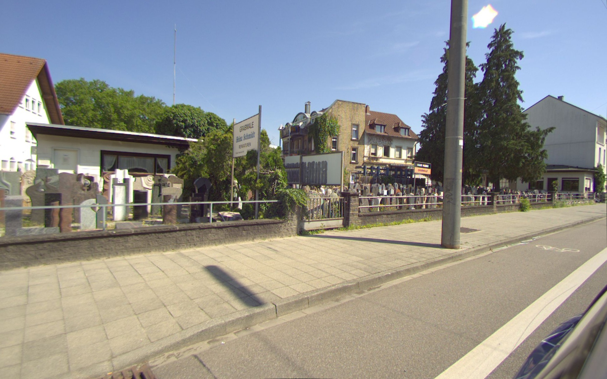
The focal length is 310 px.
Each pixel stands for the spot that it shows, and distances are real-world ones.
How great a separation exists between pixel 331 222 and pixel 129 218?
17.9 ft

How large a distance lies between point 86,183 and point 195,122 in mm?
8629

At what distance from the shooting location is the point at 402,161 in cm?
4667

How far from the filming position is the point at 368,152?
144ft

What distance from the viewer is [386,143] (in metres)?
45.3

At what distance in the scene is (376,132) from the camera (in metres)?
44.2

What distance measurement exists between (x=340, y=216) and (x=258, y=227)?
2653mm

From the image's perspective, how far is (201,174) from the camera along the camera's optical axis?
33.5ft

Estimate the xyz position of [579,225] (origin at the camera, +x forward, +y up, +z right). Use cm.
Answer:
(1357, -163, 1210)

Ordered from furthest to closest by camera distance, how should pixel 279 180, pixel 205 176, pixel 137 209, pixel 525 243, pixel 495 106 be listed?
pixel 495 106, pixel 279 180, pixel 205 176, pixel 525 243, pixel 137 209

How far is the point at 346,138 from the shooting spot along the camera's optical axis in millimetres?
42557

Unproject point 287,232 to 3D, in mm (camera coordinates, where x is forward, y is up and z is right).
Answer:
(7628, -1097, -289)

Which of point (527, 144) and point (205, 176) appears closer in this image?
point (205, 176)

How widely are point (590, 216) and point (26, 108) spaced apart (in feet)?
143

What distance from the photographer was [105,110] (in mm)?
69897

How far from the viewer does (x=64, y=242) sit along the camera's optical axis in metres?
4.79

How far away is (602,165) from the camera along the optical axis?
37.8 meters

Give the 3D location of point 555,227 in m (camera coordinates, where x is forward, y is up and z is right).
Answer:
(11.44, -1.48, 9.34)

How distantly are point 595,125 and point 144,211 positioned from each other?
5113 centimetres

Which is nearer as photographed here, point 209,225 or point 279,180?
point 209,225

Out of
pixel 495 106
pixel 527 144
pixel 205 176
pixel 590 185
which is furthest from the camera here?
pixel 590 185

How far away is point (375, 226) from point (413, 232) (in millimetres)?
1193

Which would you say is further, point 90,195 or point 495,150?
point 495,150
